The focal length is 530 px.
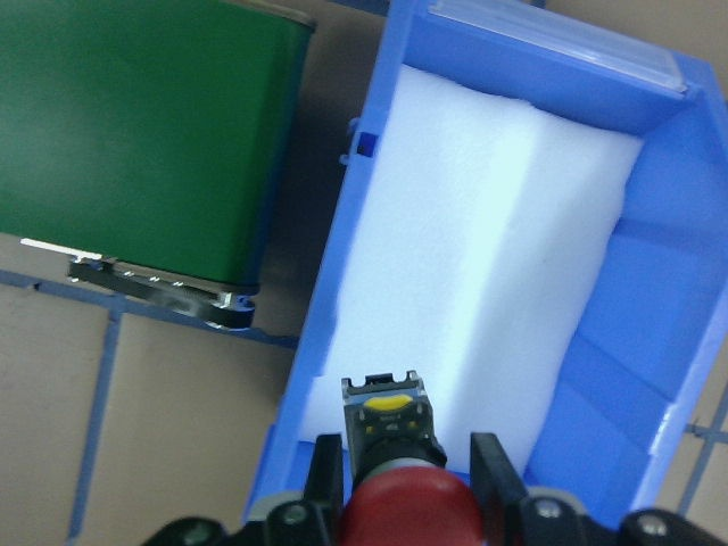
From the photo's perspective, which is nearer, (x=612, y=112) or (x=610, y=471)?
(x=610, y=471)

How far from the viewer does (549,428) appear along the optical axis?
368 millimetres

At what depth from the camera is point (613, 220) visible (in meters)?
0.351

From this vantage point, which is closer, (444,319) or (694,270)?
(694,270)

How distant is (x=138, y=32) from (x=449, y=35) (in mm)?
170

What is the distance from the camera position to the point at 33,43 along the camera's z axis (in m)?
0.280

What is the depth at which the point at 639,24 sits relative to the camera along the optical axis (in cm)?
36.1

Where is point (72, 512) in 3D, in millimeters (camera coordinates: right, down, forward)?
(-231, 188, 404)

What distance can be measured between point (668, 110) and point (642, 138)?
28 mm

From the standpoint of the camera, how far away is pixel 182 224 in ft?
0.983

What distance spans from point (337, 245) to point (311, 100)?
160 millimetres

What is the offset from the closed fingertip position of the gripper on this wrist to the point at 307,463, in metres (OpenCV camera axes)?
(-0.050, 0.061, 0.167)

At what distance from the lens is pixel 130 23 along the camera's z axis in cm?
28.1

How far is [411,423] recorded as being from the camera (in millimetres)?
167

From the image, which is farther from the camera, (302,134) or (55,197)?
(302,134)

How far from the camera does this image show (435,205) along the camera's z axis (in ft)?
1.129

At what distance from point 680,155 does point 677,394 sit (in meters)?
0.140

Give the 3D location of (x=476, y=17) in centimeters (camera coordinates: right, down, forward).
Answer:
(5.9, -14.0, 29.2)

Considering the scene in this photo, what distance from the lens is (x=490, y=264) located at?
1.160 feet

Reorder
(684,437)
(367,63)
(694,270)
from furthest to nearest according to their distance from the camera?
(684,437), (367,63), (694,270)

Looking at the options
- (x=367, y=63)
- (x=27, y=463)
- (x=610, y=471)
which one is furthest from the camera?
(x=27, y=463)

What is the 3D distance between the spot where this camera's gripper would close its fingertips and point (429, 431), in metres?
0.013

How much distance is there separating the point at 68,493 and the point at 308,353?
0.287m

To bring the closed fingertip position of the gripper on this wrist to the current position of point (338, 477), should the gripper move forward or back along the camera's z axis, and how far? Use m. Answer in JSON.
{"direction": "back", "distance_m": 0.021}

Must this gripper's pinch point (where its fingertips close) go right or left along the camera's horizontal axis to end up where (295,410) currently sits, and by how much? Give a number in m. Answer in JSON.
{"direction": "left", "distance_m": 0.047}

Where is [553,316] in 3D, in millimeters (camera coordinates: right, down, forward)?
(126, 33, 362)

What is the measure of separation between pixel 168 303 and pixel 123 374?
0.107 meters
